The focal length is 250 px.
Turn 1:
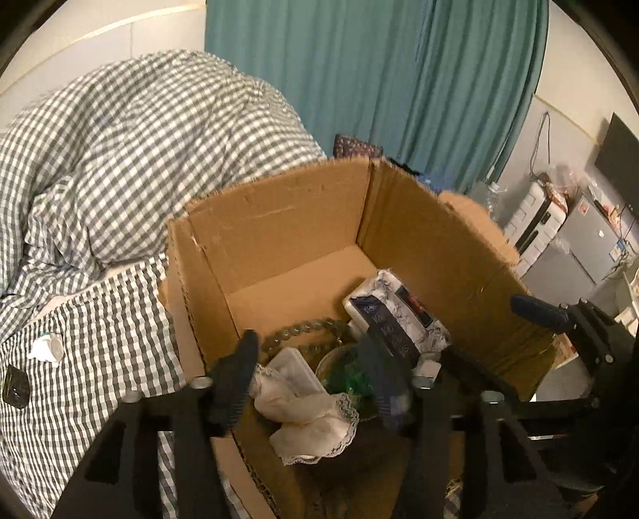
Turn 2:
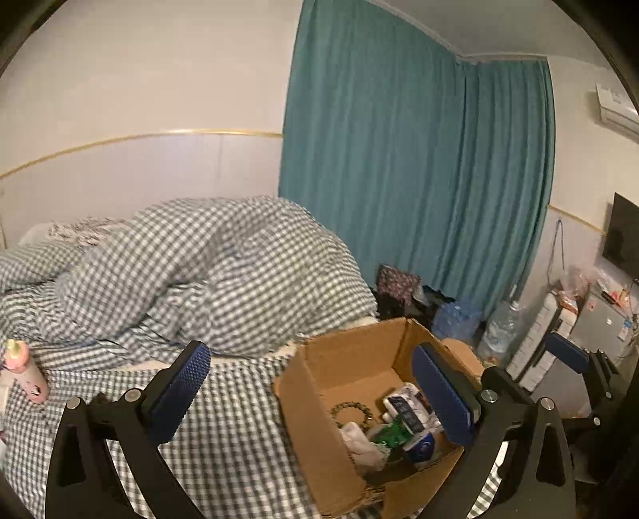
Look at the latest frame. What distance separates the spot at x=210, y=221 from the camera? 48.6 cm
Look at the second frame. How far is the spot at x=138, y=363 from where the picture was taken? 45.9 cm
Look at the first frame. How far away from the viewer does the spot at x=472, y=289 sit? 20.9 cm
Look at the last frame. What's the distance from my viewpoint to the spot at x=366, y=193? 163.4 cm
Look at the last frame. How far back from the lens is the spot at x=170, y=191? 107.4 cm
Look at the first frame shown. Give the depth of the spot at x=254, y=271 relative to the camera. 30.6 cm
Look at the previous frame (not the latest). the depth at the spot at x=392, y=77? 132.8 cm
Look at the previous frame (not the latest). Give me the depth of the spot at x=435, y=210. 22.3 cm
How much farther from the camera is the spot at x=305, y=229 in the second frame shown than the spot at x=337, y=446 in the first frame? 49.8 cm
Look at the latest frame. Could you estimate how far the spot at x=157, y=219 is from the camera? 42.5 cm
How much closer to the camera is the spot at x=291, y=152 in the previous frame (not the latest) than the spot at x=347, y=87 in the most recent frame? 83.6 cm
